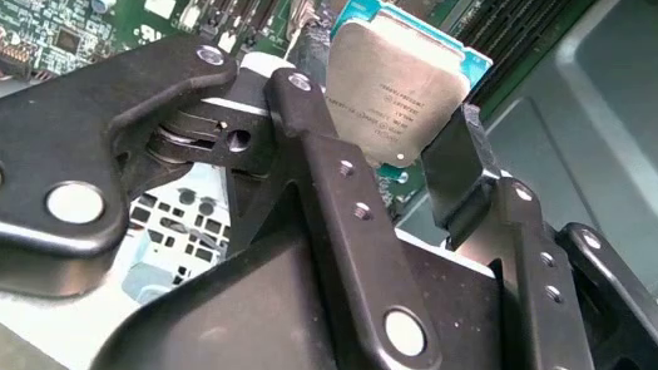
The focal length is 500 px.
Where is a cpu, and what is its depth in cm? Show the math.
Position in the image: (395, 78)
Endpoints: (329, 53), (448, 120)
Size in pixels = sqrt((448 - 329)**2 + (120 - 53)**2) = 137 px
Actual size ~ 4.1 cm
Distance = focal length * actual size / size in pixels = 500 * 4.1 / 137 = 15.0 cm
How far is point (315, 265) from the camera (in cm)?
7.2
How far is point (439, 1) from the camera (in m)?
0.245
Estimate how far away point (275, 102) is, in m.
0.104
